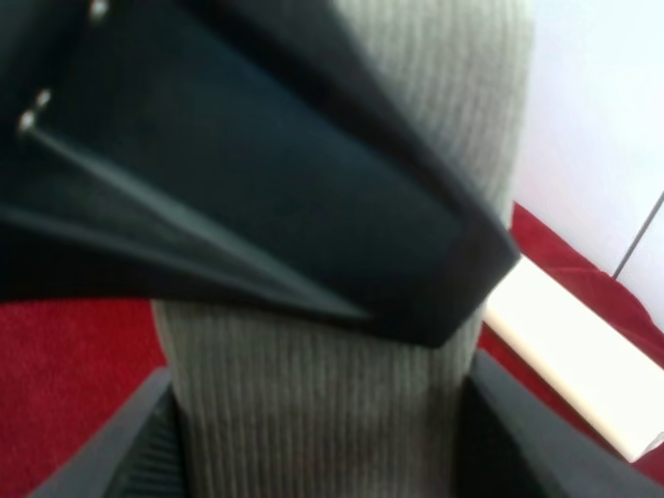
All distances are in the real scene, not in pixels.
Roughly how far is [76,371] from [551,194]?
38.2cm

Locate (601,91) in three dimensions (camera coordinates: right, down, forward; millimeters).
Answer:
(190, -123, 466)

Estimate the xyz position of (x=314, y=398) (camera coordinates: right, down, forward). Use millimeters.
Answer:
(-3, 19, 90)

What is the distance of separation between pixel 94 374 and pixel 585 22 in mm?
405

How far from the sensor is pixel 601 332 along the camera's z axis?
36.6 cm

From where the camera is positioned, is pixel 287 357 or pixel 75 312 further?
pixel 75 312

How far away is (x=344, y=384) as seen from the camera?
89mm

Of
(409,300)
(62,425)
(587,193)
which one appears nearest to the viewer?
(409,300)

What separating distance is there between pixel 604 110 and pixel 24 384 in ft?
1.398

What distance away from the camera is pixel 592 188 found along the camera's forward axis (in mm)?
490

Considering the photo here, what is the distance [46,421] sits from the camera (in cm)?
35.4

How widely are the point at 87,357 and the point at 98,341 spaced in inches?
0.50

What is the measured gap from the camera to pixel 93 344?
0.396 m

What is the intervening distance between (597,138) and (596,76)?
0.045 metres

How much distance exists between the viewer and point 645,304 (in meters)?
0.468

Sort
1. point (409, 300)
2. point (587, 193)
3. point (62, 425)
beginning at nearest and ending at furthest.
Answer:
point (409, 300), point (62, 425), point (587, 193)

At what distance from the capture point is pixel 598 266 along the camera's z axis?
0.496 metres

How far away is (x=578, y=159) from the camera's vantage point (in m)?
0.497

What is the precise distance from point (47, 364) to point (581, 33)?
1.382 ft

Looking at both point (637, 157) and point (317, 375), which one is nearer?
point (317, 375)

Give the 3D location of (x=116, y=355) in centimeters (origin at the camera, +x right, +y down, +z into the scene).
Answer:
(-13.6, 5.7, 39.3)

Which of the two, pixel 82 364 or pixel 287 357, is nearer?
pixel 287 357

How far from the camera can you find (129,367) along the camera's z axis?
0.387m
